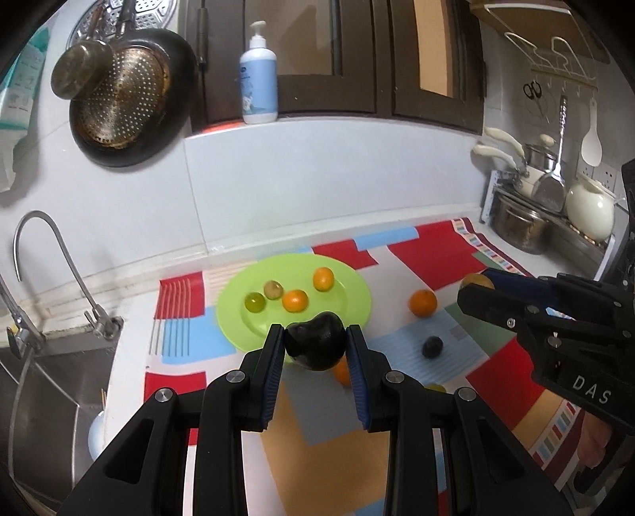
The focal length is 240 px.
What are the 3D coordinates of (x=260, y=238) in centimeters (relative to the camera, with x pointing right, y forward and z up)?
(-9.8, 43.0, 5.6)

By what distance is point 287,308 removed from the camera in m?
0.328

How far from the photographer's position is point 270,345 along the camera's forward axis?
10.1 centimetres

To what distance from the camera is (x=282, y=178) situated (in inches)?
15.12

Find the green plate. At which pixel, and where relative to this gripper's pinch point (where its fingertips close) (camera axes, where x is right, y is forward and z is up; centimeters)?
(349, 314), offset (4.7, 19.0, -2.5)

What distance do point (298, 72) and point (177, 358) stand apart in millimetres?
521

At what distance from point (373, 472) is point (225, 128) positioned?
0.470m

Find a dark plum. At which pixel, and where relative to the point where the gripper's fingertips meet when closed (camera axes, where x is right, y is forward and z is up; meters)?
(316, 346), offset (0.001, -0.024, 0.000)

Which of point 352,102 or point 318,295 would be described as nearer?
point 318,295

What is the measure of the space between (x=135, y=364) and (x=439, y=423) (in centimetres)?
36.2

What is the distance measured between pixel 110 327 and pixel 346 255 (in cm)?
45.7

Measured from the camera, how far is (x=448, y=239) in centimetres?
49.7

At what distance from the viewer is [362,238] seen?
474mm

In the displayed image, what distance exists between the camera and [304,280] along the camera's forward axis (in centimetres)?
38.9

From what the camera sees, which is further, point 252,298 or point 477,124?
point 477,124

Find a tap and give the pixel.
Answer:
[101, 324]

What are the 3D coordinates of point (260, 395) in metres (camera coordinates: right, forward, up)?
(-0.018, 0.073, -0.042)

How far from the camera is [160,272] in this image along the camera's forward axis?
1.241 feet

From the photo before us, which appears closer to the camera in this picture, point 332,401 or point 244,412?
point 244,412

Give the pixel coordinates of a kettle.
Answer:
(589,214)

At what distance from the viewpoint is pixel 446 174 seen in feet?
1.595
